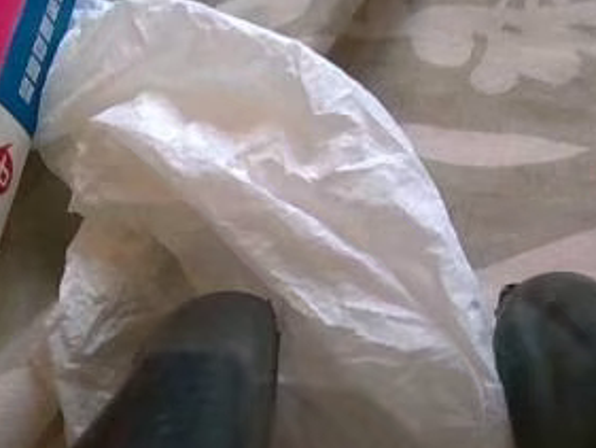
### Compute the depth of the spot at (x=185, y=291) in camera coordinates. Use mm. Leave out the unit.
116

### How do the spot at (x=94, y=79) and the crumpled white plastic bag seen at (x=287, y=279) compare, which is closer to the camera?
crumpled white plastic bag seen at (x=287, y=279)

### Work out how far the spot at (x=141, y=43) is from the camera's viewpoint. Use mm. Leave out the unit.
131

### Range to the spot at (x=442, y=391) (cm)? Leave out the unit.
9.8

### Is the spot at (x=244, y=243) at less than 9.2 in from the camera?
yes

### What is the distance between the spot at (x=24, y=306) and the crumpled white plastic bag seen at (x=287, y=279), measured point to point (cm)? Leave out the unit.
4.0

